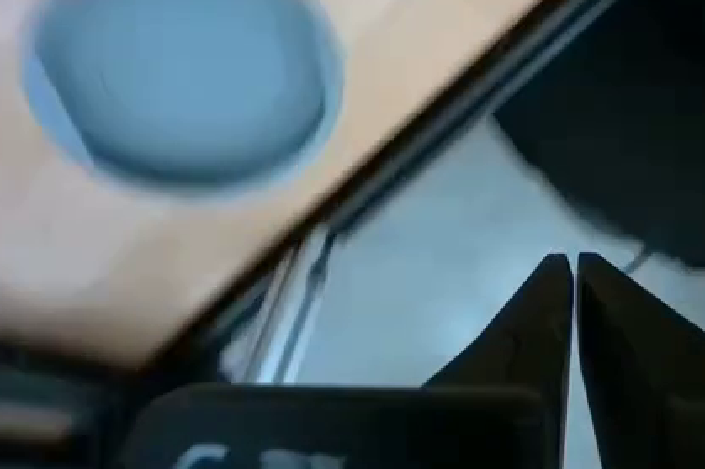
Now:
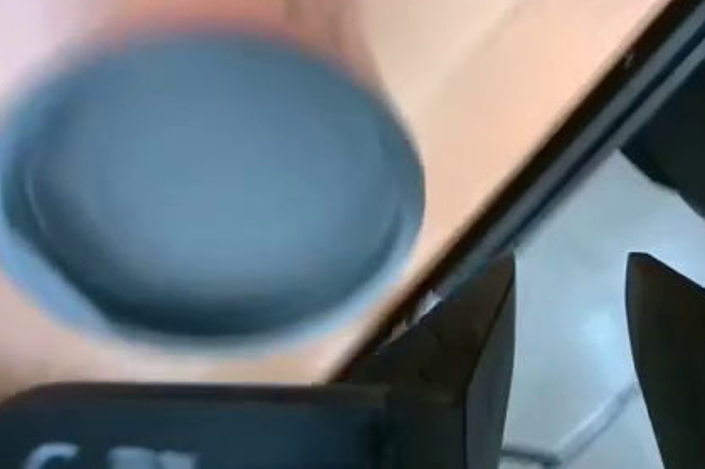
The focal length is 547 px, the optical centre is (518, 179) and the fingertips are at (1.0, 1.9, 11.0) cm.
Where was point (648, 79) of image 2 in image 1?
[520, 56]
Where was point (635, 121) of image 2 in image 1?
[506, 91]
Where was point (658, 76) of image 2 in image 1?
[529, 54]
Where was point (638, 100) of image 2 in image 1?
[510, 73]
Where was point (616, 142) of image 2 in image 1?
[490, 107]
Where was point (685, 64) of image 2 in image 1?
[550, 48]
